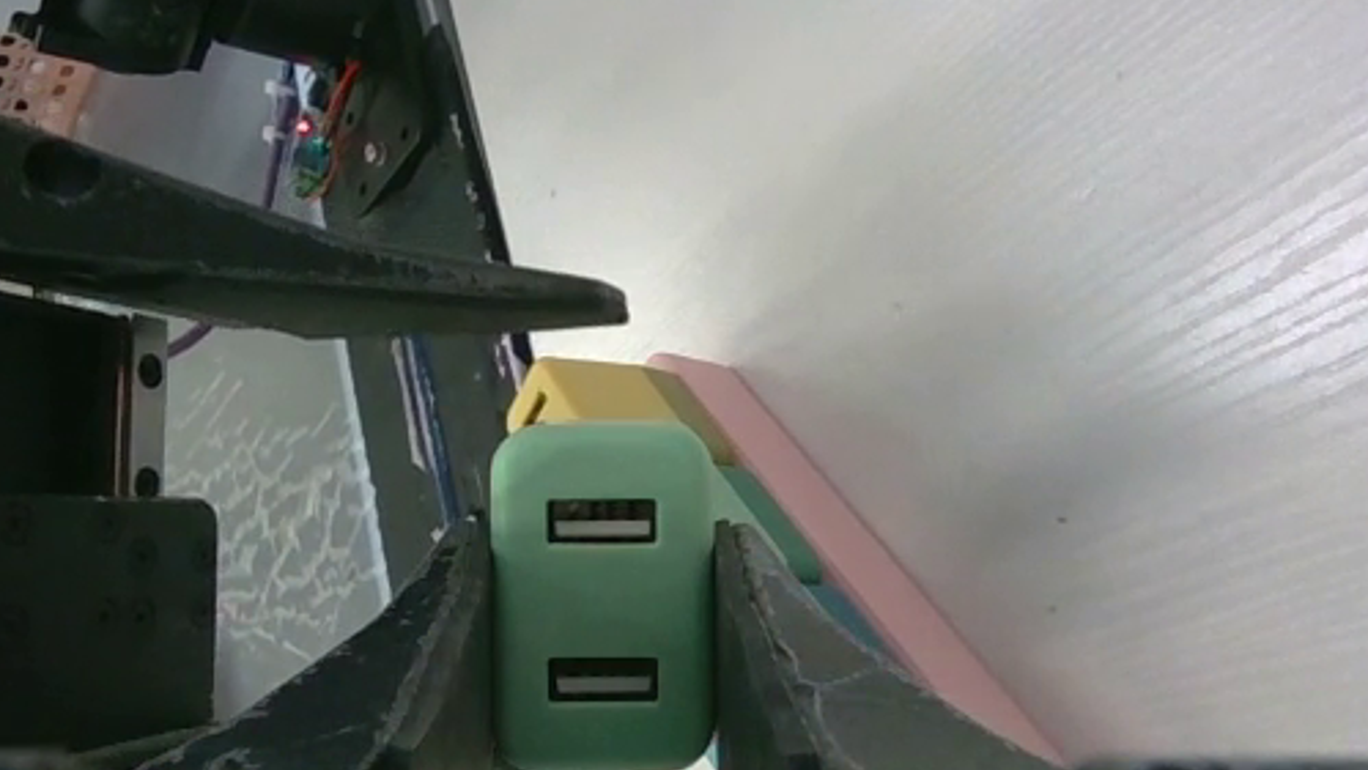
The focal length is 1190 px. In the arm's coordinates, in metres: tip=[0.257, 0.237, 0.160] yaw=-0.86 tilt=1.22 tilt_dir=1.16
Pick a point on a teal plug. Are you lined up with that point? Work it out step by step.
Teal plug: at (604, 480)
Spot straight below the gripper: (1170, 546)
Error right in the image ≈ 0.012 m (measured parallel to the ground, though from here the point appears left of the landing spot)
Error up in the image ≈ 0.007 m
Image right, in the arm's axes = (cos(yaw), sin(yaw)) = (cos(-0.86), sin(-0.86)) = (0.652, -0.758)
Image up, in the arm's axes = (-sin(yaw), cos(yaw)) = (0.758, 0.652)
Move = error right · image right + error up · image up = 0.012 · (0.652, -0.758) + 0.007 · (0.758, 0.652) = (0.013, -0.005) m
Target = tip + move = (0.257, 0.237) + (0.013, -0.005) = (0.270, 0.232) m
Length of the move = √(0.013² + (-0.005)²) = 0.014 m
Lined up (within 0.02 m)? 0.014 < 0.02, so yes
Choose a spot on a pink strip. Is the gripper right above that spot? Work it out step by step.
Pink strip: at (862, 571)
Spot straight below the gripper: (1170, 546)
Error right in the image ≈ -0.071 m
Error up in the image ≈ -0.005 m
Image right, in the arm's axes = (cos(yaw), sin(yaw)) = (cos(-0.86), sin(-0.86)) = (0.652, -0.758)
Image up, in the arm's axes = (-sin(yaw), cos(yaw)) = (0.758, 0.652)
Move = error right · image right + error up · image up = -0.071 · (0.652, -0.758) + (-0.005) · (0.758, 0.652) = (-0.050, 0.051) m
Target = tip + move = (0.257, 0.237) + (-0.050, 0.051) = (0.207, 0.288) m
Length of the move = √((-0.050)² + 0.051²) = 0.071 m
Lined up (within 0.02 m)? 0.071 ≥ 0.02, so no
